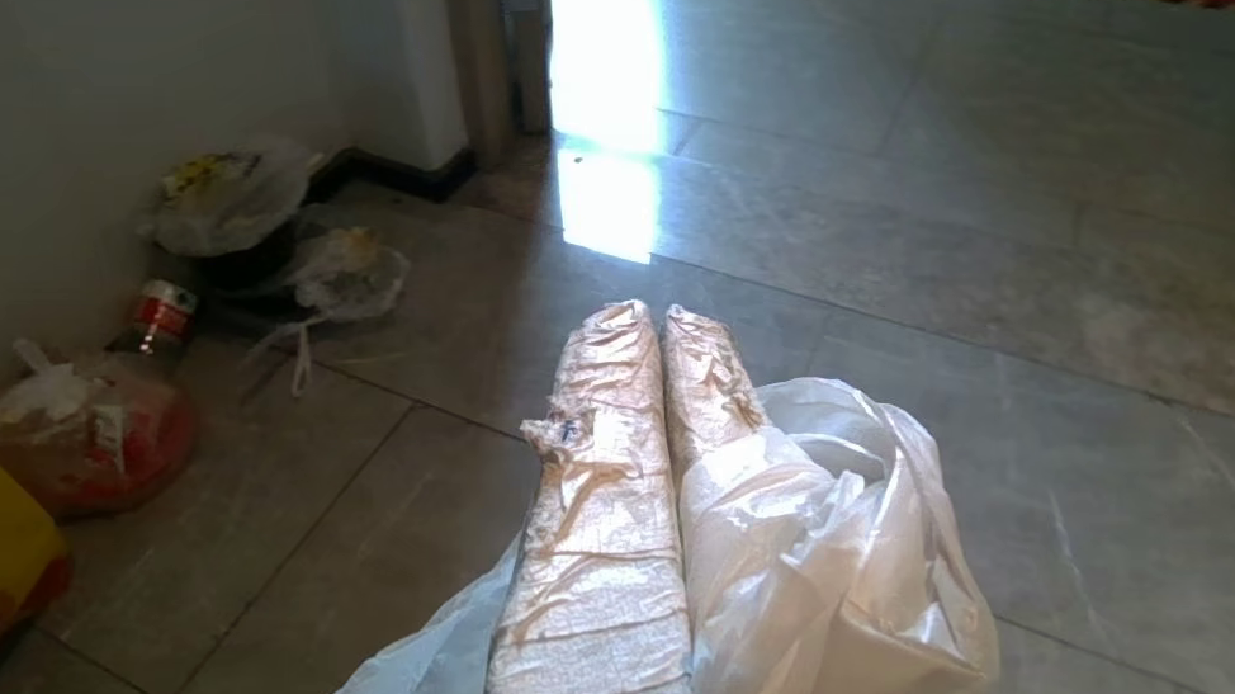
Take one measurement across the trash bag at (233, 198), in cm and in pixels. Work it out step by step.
True size ≈ 21.4 cm
Opposite edges: (138, 230), (307, 175)
Size in the image = sqrt((307 - 138)^2 + (230 - 175)^2) = 178 px
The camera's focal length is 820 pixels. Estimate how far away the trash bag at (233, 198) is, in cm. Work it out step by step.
Distance from the camera = focal length * true size / size in the image = 820 * 21.4 / 178 = 98.6 cm
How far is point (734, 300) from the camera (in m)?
1.117
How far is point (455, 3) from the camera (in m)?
1.156
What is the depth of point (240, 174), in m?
1.016
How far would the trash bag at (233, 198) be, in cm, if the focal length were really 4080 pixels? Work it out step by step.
Distance from the camera = focal length * true size / size in the image = 4080 * 21.4 / 178 = 490.5 cm
